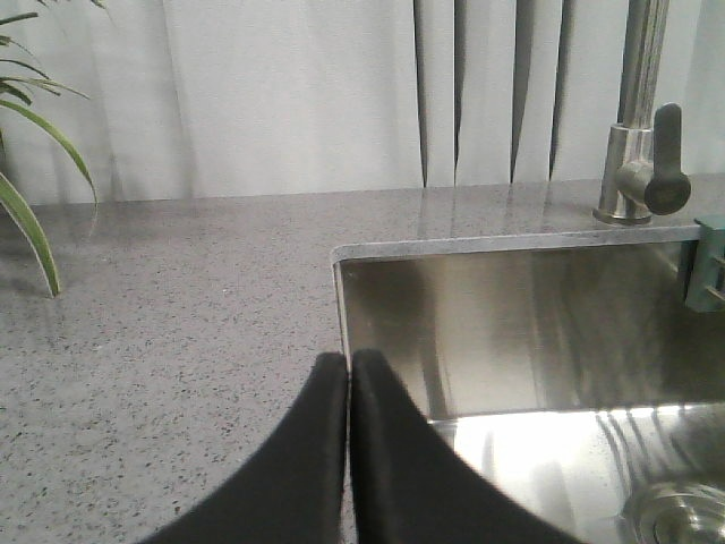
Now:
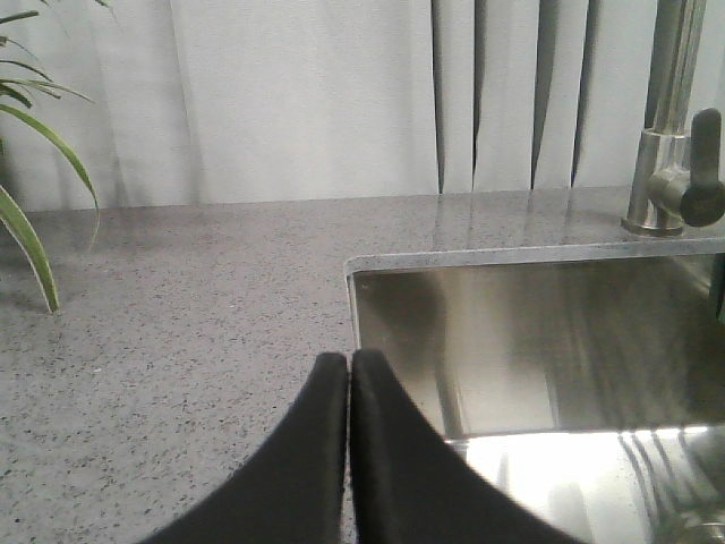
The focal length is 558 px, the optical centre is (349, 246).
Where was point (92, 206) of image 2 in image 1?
[90, 199]
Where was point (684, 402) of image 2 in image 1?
[657, 383]
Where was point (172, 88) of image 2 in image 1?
[166, 87]
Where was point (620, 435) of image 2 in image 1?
[597, 414]
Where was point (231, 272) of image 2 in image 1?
[224, 260]
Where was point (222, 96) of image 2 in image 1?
[214, 94]
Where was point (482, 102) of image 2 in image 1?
[463, 100]
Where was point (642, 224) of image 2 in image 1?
[613, 214]
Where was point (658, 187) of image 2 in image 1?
[626, 178]
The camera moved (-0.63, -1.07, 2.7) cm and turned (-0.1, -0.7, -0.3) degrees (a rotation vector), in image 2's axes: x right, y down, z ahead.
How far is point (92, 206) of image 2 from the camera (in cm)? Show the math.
In image 1: (90, 199)
Lens distortion: small
Corrected for the turn = (90, 199) rotated by (0.1, 0.7, 0.3) degrees = (98, 197)
Shift in y = 197 − 206 = -9 px, too small to triangulate
Estimated depth ≈ 64.2 cm
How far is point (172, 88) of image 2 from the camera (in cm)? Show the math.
In image 1: (166, 87)
Lens distortion: small
Corrected for the turn = (166, 87) rotated by (0.1, 0.7, 0.3) degrees = (174, 86)
Shift in x = 174 − 172 = 2 px, too small to triangulate
Estimated depth ≈ 59.6 cm
